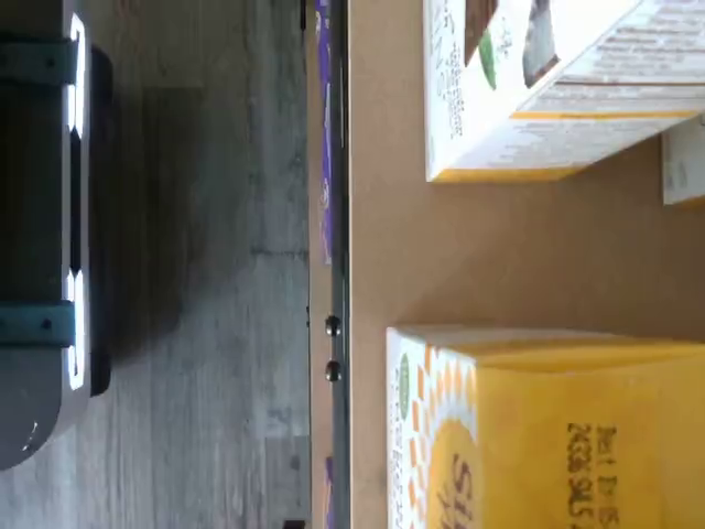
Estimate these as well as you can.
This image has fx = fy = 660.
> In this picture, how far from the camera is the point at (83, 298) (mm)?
Close to 667 millimetres.
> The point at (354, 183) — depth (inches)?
Roughly 9.9 inches.
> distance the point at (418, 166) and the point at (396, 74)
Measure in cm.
Best guess: 3.6 centimetres.
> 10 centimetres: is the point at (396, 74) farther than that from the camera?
yes
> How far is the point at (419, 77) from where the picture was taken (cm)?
Roughly 25.5 centimetres.
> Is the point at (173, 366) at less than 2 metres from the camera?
yes
